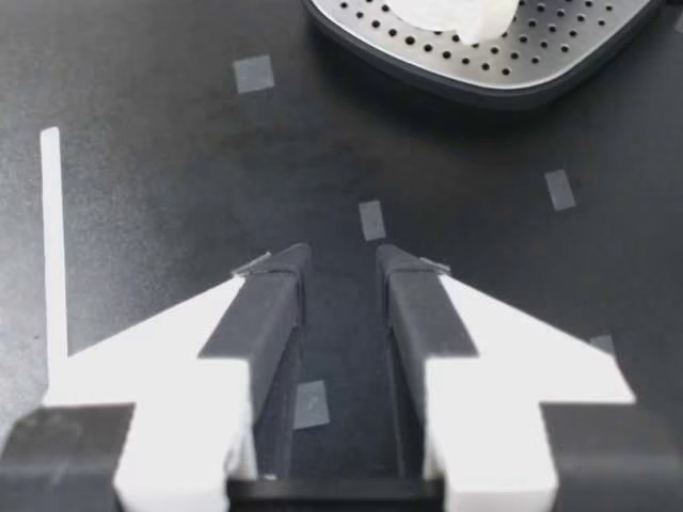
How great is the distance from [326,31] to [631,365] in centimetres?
20.5

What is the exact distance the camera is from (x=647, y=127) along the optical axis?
0.322m

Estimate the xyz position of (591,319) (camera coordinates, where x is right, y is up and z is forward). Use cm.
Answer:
(11.2, -2.4, 30.1)

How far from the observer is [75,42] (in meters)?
0.359

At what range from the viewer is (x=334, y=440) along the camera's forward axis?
0.297 m

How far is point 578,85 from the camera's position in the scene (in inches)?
13.00

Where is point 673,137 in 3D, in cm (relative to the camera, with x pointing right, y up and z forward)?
(15.8, 6.1, 32.0)

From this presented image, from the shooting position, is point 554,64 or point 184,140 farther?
point 184,140

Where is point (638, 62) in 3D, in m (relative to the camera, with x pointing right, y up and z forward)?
(0.147, 0.100, 0.332)

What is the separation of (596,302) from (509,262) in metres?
0.041

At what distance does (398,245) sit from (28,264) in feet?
0.586

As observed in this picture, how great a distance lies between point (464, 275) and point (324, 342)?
71 millimetres

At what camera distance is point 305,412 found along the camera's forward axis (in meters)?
0.301

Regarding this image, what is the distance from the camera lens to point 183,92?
347 mm

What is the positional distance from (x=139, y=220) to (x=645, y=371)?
0.242 m

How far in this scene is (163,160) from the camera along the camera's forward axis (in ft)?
1.107

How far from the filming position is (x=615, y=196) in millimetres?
315

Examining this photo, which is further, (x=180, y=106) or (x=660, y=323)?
(x=180, y=106)

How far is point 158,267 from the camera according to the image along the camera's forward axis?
0.323 m

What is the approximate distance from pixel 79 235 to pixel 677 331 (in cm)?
27.9
